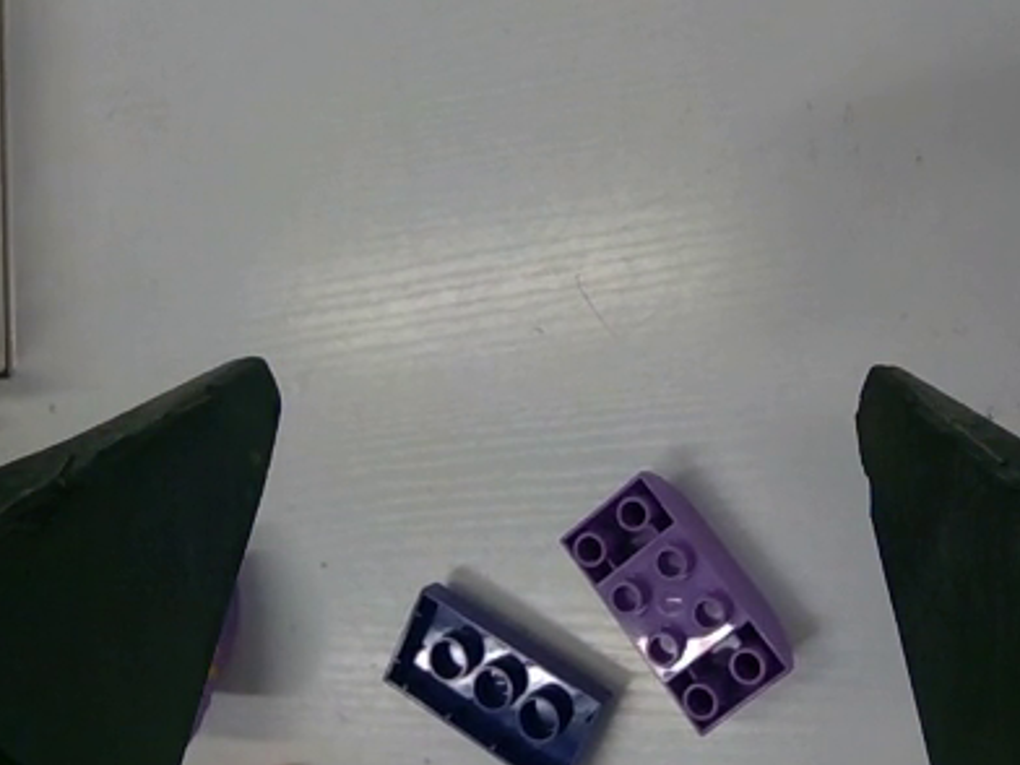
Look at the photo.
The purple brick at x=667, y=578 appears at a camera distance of 274 millimetres.
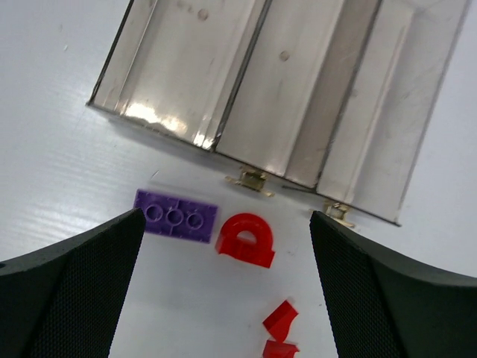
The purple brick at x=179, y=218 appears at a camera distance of 229 millimetres.
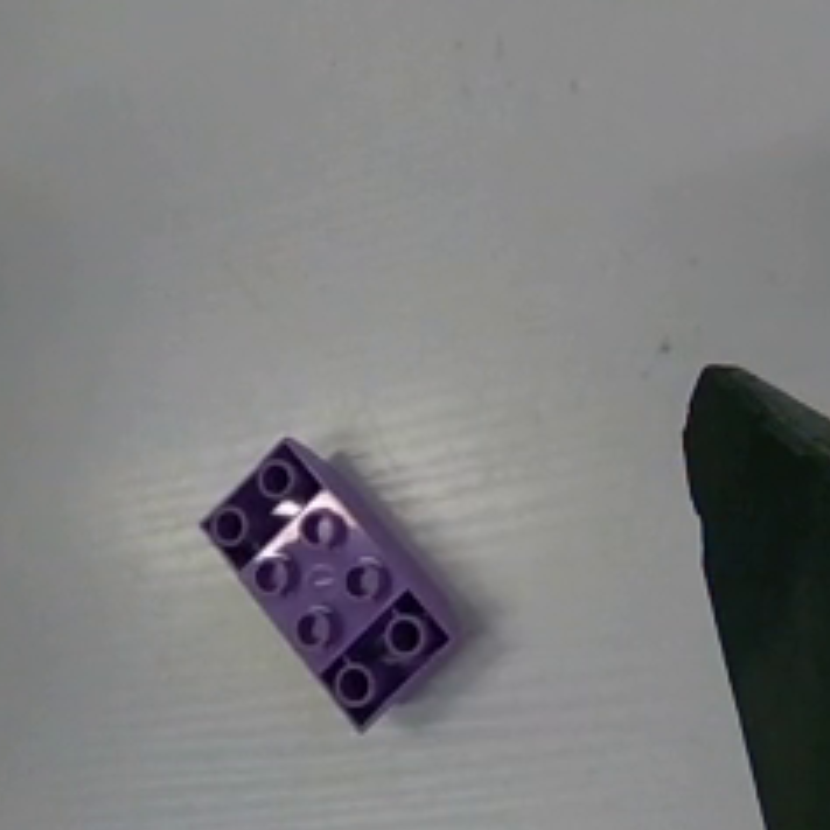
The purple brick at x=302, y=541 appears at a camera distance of 329 millimetres.
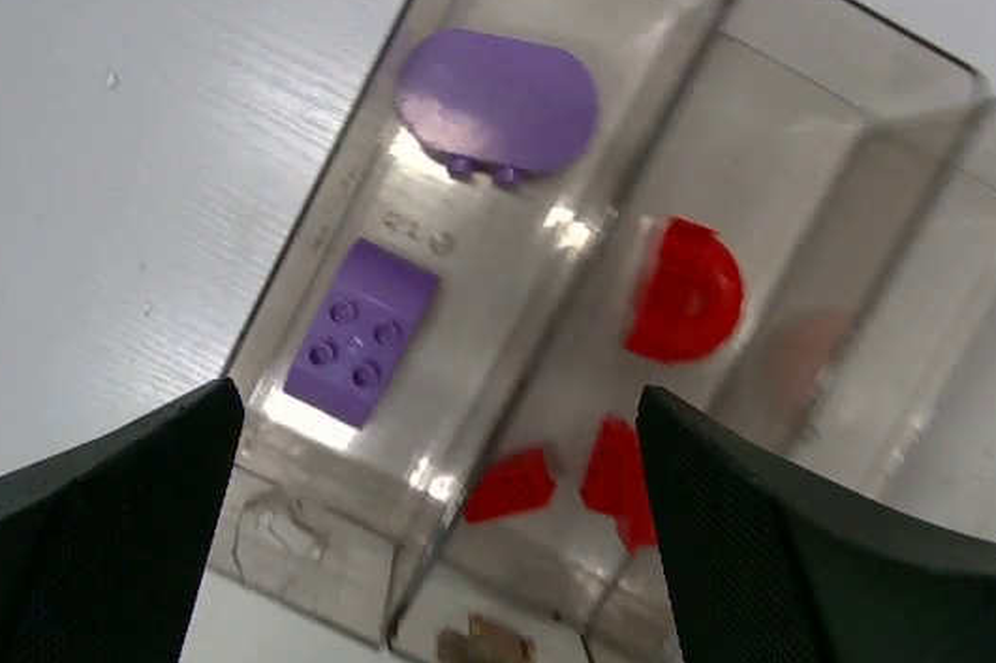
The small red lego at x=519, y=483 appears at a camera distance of 258 millimetres.
